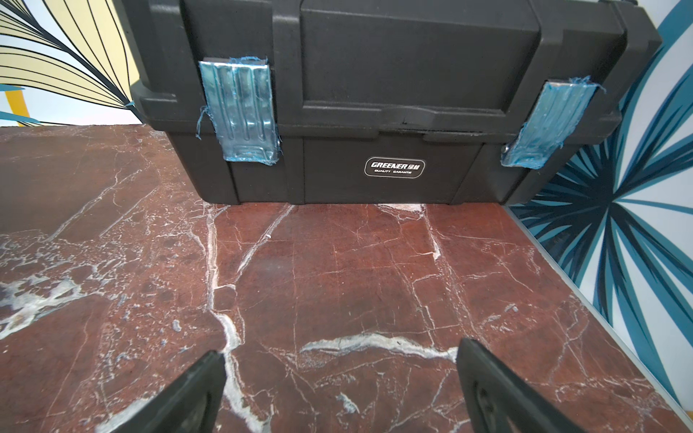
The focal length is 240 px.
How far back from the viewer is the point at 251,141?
19.4 cm

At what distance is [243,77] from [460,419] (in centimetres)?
25.6

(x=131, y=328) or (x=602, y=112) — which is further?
(x=602, y=112)

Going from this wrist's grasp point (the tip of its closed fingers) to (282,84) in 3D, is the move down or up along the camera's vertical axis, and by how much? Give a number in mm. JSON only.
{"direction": "up", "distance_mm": 136}

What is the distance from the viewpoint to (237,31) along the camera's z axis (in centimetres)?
15.5

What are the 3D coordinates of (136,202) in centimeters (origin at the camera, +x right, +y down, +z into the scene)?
(-21.6, -1.0, 25.8)

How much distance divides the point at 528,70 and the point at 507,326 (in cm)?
18.8

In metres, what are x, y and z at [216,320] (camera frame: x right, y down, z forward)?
(-0.095, 0.077, 0.186)

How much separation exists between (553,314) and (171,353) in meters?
0.307

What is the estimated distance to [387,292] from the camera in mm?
213

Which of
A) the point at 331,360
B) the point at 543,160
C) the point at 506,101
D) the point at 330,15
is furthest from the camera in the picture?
the point at 543,160

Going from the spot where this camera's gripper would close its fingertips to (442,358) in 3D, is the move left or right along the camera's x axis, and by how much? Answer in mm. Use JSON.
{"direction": "right", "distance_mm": 76}

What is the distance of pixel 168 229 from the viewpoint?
0.238m

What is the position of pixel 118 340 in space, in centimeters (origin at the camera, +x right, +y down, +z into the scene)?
(-15.8, 8.4, 17.2)

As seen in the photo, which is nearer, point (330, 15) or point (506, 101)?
point (330, 15)

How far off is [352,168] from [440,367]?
0.168 m

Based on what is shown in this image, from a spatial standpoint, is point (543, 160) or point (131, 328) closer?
point (131, 328)

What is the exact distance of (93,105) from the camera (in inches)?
14.26

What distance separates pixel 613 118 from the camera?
0.697 feet

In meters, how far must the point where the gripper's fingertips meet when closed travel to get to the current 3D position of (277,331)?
0.107

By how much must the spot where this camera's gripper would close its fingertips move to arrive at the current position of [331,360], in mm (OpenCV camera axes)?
(-7, 48, 80)

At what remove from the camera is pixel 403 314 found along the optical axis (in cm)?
20.1

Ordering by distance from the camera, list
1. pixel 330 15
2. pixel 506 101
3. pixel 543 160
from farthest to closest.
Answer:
pixel 543 160 → pixel 506 101 → pixel 330 15

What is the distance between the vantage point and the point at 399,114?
19.5cm

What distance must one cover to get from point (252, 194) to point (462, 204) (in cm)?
24.4

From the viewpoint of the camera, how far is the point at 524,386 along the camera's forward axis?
0.234 ft

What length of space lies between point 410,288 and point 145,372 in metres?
0.203
